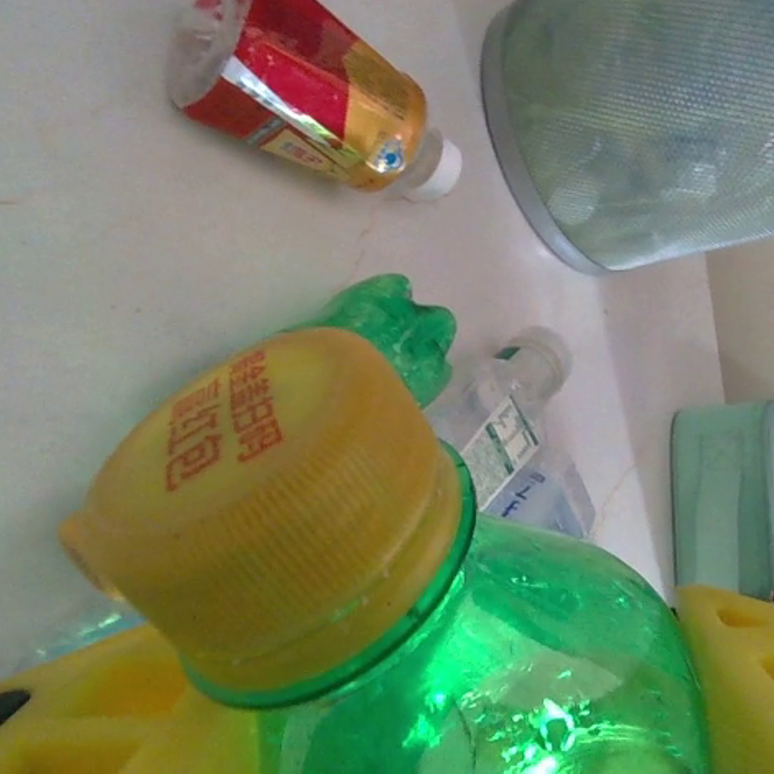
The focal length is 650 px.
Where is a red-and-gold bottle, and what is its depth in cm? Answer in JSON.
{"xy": [305, 91], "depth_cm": 24.7}
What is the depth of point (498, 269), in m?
0.411
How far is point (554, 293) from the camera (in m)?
0.456
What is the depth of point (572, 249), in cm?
45.6
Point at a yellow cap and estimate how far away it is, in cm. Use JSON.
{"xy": [279, 496], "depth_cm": 5.1}
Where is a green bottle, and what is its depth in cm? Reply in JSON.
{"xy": [527, 643], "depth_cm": 6.3}
